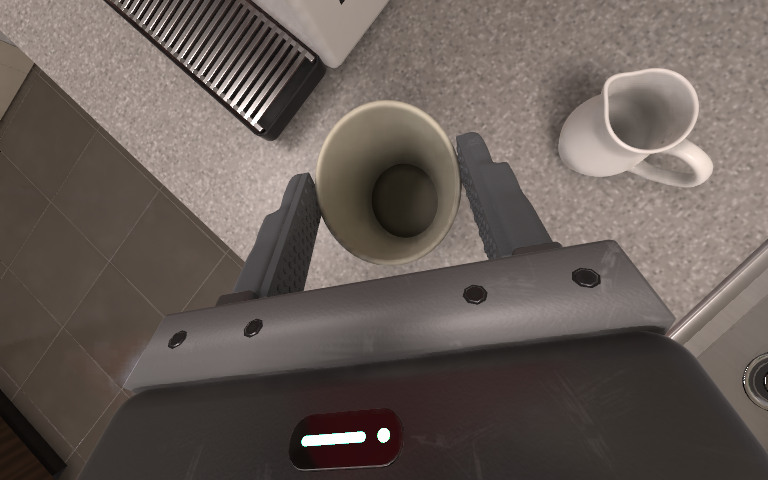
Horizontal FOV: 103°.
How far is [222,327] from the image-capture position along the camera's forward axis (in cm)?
7.4

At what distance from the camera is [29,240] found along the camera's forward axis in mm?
1598

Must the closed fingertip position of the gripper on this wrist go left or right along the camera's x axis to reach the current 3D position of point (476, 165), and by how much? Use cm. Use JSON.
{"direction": "right", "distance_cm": 3.5}

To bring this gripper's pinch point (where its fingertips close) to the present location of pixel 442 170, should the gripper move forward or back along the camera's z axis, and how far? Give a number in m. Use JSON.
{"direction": "forward", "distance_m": 0.024}

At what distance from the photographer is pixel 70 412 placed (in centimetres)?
159.3

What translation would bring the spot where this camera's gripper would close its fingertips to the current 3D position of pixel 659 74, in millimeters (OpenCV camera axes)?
(204, -89, 78)

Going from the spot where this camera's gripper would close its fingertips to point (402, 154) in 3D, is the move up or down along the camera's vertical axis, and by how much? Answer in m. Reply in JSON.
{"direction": "up", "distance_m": 0.025}

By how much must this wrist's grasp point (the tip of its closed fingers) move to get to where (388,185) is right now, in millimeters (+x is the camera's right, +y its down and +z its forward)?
(3, -8, 84)

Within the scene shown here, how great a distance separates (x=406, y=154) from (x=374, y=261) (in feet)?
0.31

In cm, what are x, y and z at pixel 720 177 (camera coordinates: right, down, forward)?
(33.5, -6.2, 30.8)

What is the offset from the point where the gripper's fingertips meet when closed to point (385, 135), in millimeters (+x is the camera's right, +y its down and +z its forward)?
(1, -27, 28)

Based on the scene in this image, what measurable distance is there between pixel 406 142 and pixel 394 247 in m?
0.06

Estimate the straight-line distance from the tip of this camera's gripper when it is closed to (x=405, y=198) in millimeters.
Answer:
84

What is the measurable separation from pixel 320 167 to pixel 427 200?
0.10 m

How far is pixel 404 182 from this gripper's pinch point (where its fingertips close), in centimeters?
8.4

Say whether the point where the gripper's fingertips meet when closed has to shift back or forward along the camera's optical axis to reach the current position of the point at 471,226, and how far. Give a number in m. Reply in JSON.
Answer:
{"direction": "forward", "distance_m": 0.198}

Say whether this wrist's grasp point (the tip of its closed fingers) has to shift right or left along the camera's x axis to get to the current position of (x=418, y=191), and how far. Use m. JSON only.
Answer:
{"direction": "right", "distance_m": 0.026}

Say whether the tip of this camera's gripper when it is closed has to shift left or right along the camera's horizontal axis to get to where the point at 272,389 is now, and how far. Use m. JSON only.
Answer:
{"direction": "left", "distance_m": 0.021}

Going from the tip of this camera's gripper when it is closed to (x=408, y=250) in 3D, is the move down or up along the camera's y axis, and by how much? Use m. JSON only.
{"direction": "down", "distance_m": 0.039}

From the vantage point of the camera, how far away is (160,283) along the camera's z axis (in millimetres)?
1477
